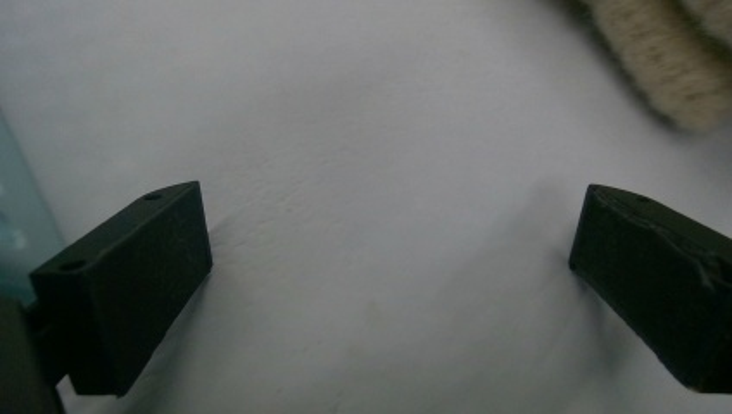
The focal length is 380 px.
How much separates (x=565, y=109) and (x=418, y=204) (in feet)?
0.198

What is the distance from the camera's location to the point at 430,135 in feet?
0.376

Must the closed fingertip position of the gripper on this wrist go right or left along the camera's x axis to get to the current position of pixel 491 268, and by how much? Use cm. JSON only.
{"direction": "right", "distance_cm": 2.3}

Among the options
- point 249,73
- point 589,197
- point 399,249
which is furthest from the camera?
point 249,73

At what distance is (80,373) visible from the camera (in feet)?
0.191

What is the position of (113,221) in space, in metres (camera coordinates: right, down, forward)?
(-0.046, 0.003, 0.067)

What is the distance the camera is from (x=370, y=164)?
0.110 m

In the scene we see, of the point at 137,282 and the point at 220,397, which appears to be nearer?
the point at 137,282

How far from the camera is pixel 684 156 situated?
0.114m

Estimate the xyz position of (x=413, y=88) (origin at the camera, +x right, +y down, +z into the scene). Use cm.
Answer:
(1.5, -3.9, 12.2)

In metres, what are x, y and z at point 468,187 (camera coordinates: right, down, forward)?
(0.029, -0.006, 0.108)

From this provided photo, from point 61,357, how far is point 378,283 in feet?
0.208

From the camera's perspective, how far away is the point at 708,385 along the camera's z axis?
0.056 m

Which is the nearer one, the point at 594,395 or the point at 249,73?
the point at 594,395

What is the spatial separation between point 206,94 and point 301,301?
7.3cm

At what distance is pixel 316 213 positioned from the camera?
0.103 m

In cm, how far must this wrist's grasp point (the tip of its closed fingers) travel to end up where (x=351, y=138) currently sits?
2.7

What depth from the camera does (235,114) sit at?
0.116 meters

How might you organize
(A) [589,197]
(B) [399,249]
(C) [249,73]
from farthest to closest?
(C) [249,73]
(B) [399,249]
(A) [589,197]

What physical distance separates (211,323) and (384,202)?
0.054 m

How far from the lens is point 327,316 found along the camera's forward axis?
9.2 centimetres

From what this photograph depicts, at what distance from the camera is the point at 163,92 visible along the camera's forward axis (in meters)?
0.119

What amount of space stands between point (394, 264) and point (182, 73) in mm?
93

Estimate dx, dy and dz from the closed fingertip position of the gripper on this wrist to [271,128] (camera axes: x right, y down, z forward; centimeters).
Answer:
(-3.9, -2.6, 0.3)

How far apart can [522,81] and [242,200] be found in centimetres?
9.7

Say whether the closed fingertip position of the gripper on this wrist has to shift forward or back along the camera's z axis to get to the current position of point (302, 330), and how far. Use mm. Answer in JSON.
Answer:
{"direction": "back", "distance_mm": 21}

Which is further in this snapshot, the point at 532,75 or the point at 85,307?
the point at 532,75
